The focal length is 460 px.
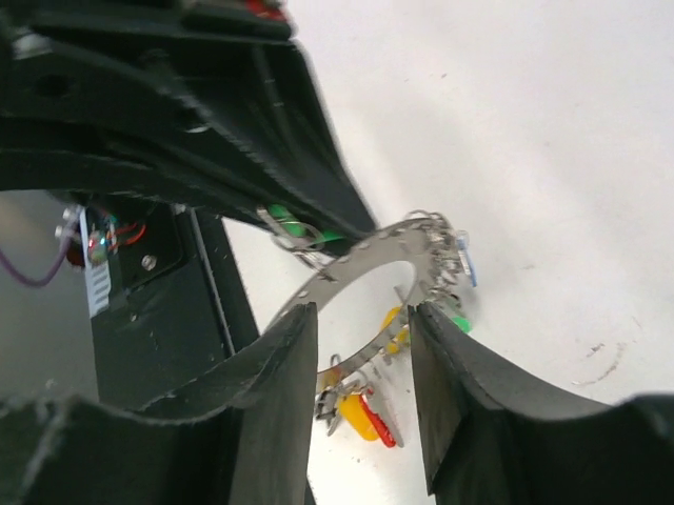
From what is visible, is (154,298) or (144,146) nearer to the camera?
(144,146)

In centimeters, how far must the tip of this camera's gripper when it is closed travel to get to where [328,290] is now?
4.9

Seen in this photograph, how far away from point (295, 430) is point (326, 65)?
19.48 inches

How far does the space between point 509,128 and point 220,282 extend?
31.2 centimetres

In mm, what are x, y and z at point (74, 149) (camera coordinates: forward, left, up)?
(128, 72, 28)

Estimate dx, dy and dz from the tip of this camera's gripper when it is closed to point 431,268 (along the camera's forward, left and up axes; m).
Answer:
(0.070, -0.039, 0.009)

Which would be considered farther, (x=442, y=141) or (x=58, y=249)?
(x=58, y=249)

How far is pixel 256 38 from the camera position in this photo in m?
0.16

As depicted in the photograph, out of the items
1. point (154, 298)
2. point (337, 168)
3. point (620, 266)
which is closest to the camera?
point (337, 168)

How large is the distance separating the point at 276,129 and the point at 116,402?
365mm

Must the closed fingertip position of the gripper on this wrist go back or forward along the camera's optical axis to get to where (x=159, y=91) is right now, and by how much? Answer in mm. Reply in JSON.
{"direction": "back", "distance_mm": 30}

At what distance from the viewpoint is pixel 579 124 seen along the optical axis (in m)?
0.39

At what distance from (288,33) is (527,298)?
26.9cm

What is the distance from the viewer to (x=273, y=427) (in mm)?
81

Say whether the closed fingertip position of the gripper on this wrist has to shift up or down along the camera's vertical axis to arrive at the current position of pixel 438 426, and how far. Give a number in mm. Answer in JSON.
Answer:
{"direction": "down", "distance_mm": 19}

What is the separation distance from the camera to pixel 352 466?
33.3 cm

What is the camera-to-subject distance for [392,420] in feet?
1.11

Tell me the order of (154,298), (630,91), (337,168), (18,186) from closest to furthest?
1. (18,186)
2. (337,168)
3. (630,91)
4. (154,298)

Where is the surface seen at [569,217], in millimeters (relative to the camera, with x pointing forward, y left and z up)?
(361, -190, 30)

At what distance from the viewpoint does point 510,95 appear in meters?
0.43

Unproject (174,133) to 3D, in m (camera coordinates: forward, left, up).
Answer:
(0.131, 0.046, 0.034)

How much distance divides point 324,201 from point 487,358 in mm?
89

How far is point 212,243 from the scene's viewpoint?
47.0 centimetres

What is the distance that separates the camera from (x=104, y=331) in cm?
46.1

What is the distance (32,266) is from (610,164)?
24.20 inches

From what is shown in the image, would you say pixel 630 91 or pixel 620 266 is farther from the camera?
pixel 630 91

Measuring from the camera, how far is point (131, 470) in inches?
1.61
